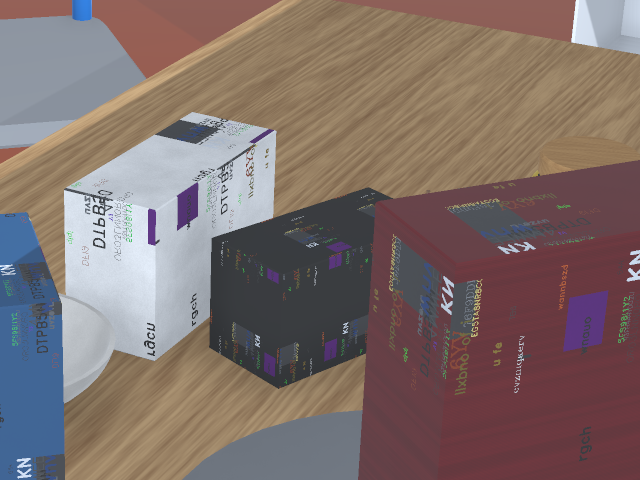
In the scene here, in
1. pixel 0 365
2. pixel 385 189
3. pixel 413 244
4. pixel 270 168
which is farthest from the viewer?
pixel 385 189

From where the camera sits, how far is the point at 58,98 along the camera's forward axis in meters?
2.196

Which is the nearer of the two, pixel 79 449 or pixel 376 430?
pixel 376 430

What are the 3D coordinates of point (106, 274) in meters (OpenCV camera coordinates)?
(-0.128, 0.021, 1.050)

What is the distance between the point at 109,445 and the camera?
0.970 metres

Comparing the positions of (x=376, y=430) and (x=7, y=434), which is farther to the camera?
(x=7, y=434)

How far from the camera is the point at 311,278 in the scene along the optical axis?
3.350 ft

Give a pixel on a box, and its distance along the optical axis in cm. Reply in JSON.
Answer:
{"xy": [164, 226], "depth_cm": 103.1}

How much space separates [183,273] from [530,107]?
1.705 feet

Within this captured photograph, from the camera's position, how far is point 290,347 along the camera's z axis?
102.9 centimetres

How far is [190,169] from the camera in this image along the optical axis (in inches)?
42.35

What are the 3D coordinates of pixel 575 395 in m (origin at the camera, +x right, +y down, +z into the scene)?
(0.087, 0.053, 0.597)

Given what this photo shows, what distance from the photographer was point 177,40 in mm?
3871

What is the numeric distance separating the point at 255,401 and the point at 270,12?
75.4cm

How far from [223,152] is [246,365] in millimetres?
141

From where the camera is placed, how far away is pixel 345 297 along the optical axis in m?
1.048

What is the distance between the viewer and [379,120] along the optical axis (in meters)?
1.450

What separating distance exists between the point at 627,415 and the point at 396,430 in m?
0.081
